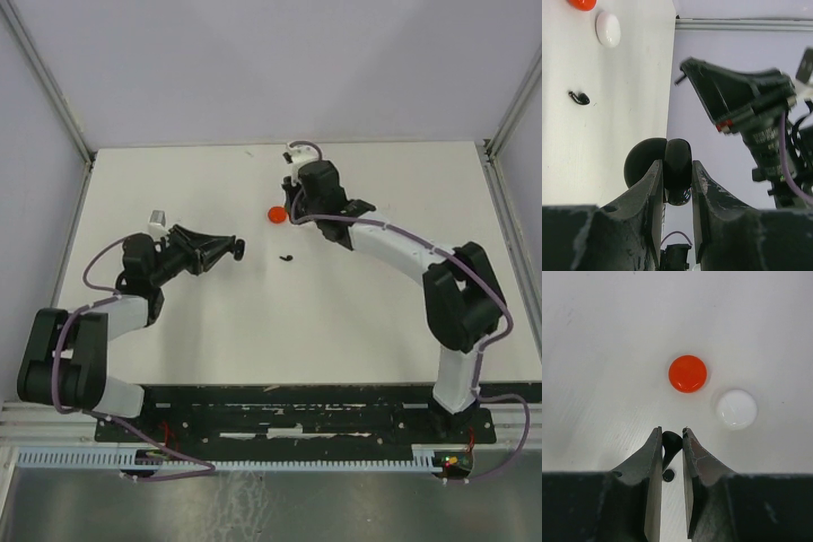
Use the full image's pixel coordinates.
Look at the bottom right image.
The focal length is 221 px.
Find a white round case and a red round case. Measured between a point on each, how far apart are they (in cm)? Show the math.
White round case: at (737, 409), depth ≈ 26.4 cm
Red round case: at (688, 374), depth ≈ 27.7 cm
Gap in the image plane ≈ 7.3 cm
Depth gap = 27.7 - 26.4 = 1.3 cm
Straight-line distance = sqrt(gap in the image plane^2 + depth gap^2) = sqrt(7.3^2 + 1.3^2) = 7.4 cm
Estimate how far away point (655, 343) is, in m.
0.305
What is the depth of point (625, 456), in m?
0.287
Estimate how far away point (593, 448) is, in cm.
29.3
